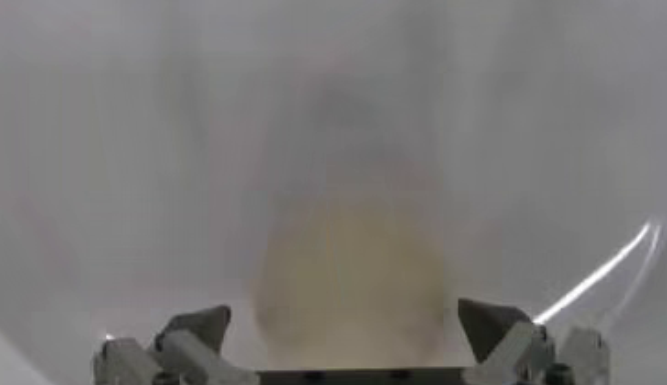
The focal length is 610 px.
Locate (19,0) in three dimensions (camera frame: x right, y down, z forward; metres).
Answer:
(-0.125, -0.076, 0.236)

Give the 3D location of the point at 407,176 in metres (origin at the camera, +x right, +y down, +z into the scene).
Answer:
(0.032, -0.007, 0.262)

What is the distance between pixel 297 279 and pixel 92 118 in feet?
0.357

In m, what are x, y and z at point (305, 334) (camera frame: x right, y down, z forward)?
(-0.012, 0.061, 0.260)

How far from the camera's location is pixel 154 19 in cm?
24.9

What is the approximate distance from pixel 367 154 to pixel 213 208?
69mm

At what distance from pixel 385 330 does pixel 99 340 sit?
0.397 feet

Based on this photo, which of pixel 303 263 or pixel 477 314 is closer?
pixel 477 314

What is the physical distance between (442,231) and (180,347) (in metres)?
0.133

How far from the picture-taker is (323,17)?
10.04 inches

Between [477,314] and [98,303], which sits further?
[98,303]

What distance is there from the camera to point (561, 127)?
26.5 cm

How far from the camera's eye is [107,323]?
0.832ft

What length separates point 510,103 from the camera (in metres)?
0.263

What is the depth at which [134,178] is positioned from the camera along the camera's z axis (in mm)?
252

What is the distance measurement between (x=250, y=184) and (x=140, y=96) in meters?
0.058

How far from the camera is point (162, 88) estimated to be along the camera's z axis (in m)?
0.251

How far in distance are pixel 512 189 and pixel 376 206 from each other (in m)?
0.061

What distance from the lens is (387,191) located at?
0.858ft

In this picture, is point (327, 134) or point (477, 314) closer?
point (477, 314)

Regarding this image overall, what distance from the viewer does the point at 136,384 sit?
0.154 m
